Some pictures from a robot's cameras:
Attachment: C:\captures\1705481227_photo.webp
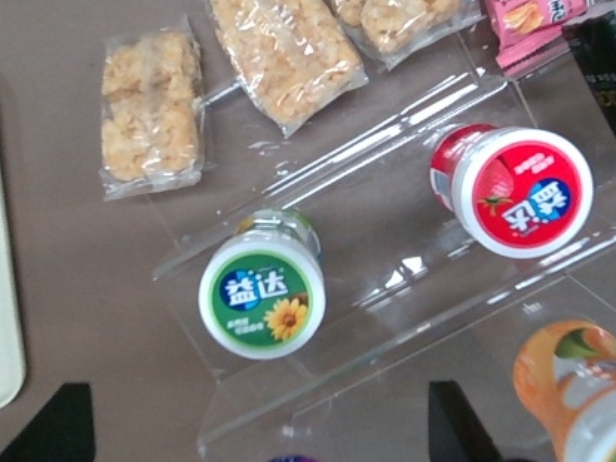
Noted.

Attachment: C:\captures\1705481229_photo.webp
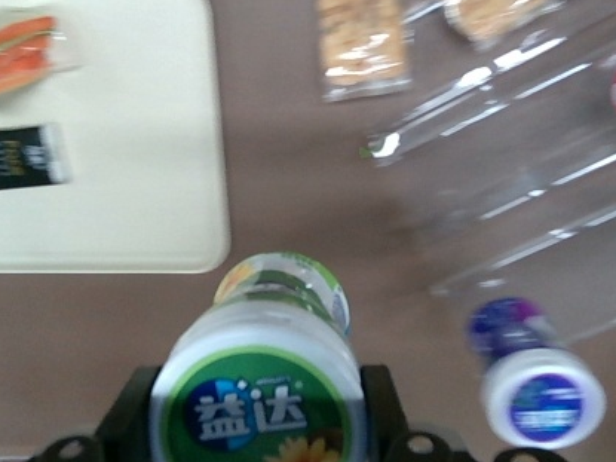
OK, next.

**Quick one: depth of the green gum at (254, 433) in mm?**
138 millimetres

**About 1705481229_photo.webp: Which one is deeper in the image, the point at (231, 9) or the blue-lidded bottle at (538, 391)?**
the point at (231, 9)

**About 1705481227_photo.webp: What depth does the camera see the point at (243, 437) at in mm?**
288 millimetres

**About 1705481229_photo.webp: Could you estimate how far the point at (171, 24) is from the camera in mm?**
473 millimetres

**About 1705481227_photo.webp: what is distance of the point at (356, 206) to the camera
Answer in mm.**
410 millimetres

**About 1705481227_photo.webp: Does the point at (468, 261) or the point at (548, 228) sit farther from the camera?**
the point at (468, 261)

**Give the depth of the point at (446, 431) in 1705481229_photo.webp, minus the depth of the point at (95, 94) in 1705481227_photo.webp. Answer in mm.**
191 millimetres

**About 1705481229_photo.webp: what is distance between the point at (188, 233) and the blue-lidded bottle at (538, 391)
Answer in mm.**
339 millimetres

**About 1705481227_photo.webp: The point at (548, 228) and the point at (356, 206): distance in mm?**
184 millimetres

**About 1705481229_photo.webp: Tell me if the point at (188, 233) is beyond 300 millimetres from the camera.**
yes

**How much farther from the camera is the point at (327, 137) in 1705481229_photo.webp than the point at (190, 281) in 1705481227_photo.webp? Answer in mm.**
79 millimetres

